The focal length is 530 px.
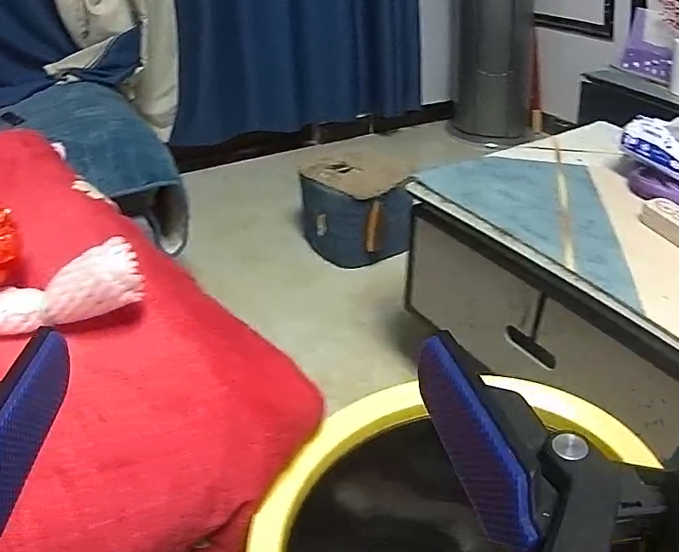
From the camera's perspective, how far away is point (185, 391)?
0.917ft

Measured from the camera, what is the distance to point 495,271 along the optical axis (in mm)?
779

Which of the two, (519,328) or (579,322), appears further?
(519,328)

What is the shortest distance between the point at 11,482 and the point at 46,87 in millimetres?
1691

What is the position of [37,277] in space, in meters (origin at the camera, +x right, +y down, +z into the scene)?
(-0.234, 0.007, 0.361)

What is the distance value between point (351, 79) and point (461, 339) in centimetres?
155.6

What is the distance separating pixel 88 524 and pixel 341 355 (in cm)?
95.9

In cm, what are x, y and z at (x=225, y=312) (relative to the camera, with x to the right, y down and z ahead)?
(-8.2, 2.8, 37.7)

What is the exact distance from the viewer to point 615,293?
605 millimetres

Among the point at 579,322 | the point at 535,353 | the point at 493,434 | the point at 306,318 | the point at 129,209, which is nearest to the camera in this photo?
the point at 493,434

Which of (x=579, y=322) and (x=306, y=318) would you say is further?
(x=306, y=318)

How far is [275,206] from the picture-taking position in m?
1.781

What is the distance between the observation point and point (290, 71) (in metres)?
1.983

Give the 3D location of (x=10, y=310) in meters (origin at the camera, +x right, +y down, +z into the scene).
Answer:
(-0.211, 0.029, 0.293)

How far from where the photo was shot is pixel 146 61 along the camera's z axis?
5.556 ft

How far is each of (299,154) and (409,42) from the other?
0.715 meters

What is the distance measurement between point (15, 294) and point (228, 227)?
136.5 centimetres

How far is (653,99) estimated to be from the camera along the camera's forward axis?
1.472m

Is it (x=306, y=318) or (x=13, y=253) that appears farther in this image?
(x=306, y=318)

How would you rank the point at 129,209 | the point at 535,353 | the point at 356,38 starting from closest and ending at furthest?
the point at 535,353 < the point at 129,209 < the point at 356,38

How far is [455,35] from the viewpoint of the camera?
232.4 centimetres

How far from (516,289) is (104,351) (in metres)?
0.610

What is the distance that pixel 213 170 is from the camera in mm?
2047
